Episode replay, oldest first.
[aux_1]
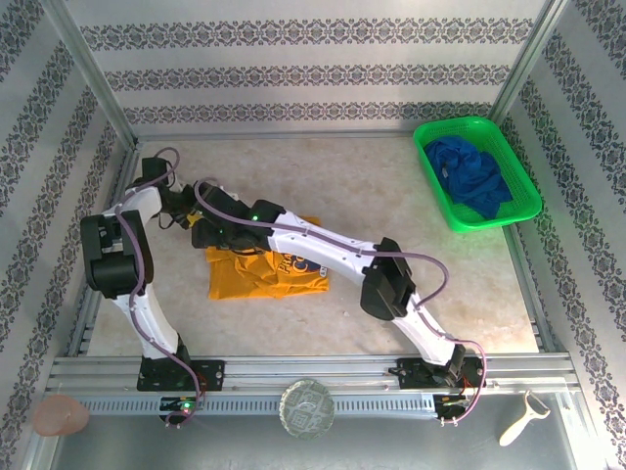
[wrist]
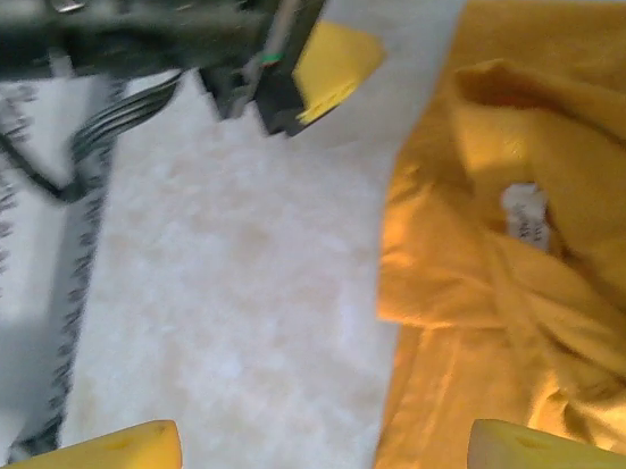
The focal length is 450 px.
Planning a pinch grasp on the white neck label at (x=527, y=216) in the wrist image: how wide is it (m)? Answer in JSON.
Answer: {"estimate_m": 0.017}
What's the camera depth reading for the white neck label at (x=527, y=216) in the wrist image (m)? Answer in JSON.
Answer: {"estimate_m": 0.200}
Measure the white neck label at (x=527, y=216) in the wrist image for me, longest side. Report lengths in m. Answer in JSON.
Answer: {"estimate_m": 0.029}
